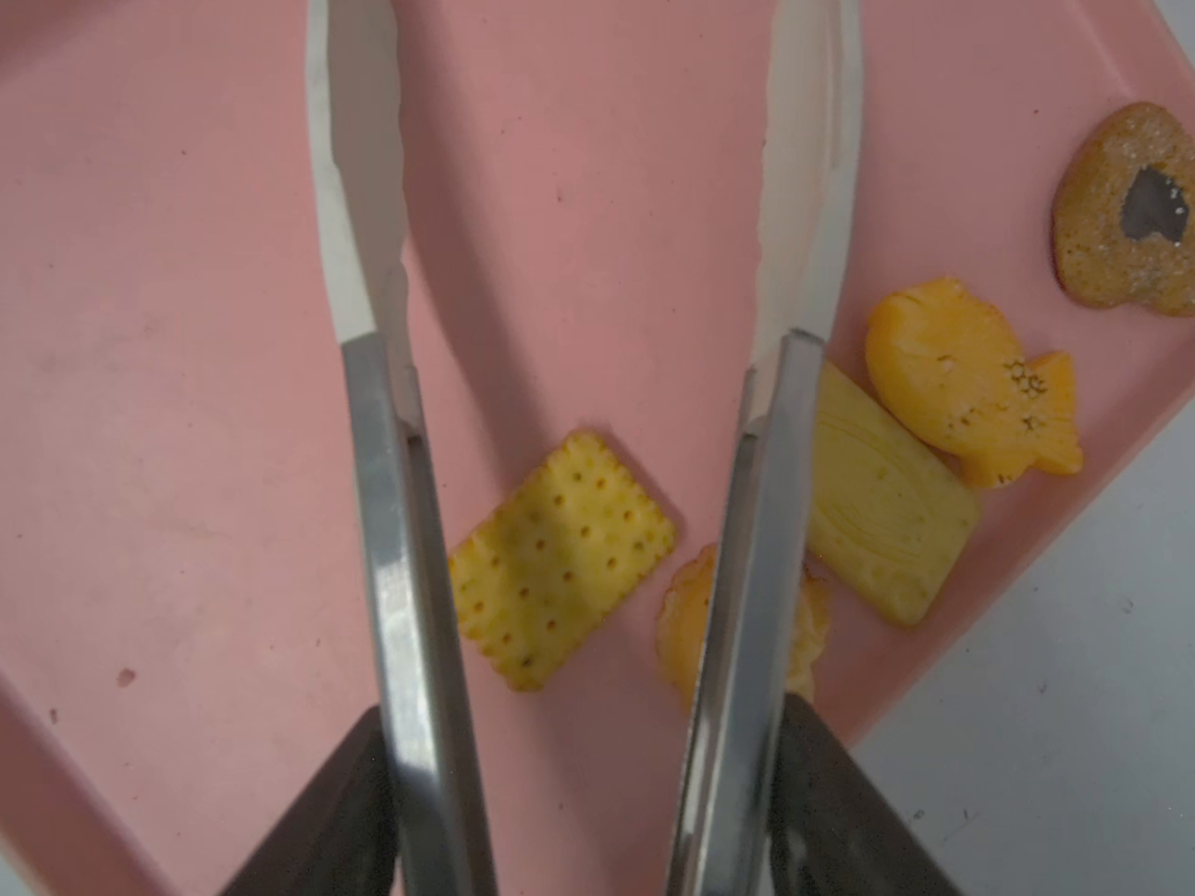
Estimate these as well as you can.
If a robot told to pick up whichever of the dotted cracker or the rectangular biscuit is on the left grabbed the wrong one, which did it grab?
the rectangular biscuit
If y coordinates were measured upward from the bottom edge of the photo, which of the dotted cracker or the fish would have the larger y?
the fish
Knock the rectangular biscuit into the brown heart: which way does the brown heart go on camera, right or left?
right
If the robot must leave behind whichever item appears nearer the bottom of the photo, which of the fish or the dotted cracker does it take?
the fish
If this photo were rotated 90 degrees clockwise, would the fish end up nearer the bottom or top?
bottom
